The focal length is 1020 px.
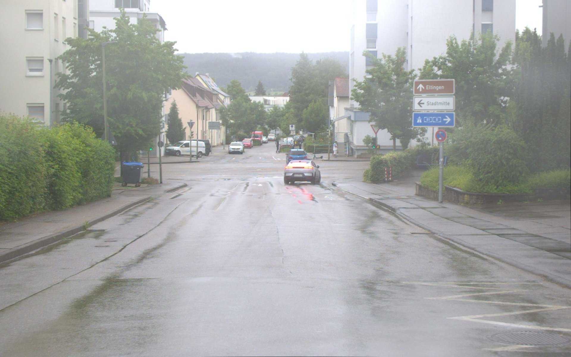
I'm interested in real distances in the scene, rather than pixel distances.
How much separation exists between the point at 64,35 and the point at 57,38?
9.79 ft

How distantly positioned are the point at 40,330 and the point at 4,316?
1.20 m

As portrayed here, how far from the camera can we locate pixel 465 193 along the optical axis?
110 feet

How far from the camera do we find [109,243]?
2014 cm

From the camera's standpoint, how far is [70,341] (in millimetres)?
8922

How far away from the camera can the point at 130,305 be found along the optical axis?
11.1 m

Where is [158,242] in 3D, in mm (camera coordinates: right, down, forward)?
(-2548, 1375, 20704)

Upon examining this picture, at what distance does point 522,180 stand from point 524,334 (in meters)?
22.7

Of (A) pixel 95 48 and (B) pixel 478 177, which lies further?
(A) pixel 95 48

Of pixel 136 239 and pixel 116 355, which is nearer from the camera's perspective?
pixel 116 355

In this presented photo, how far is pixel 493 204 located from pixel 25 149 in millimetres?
14362

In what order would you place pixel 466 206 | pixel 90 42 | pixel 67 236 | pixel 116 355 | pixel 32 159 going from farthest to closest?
pixel 90 42 → pixel 466 206 → pixel 32 159 → pixel 67 236 → pixel 116 355

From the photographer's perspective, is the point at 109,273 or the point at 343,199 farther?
the point at 343,199

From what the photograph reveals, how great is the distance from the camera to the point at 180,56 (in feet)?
203

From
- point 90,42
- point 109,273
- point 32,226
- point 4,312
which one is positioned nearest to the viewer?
point 4,312

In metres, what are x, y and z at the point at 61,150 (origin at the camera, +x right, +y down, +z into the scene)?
(-6.41, -0.70, 29.37)

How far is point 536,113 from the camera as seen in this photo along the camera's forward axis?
3295 centimetres

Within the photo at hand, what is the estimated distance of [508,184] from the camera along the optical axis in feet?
103

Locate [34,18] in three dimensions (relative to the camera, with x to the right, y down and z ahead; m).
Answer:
(-14.62, -9.12, 59.72)

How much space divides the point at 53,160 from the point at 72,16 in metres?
37.8

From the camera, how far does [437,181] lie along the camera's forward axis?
3825 centimetres

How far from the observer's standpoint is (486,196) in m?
31.5

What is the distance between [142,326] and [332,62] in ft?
82.8
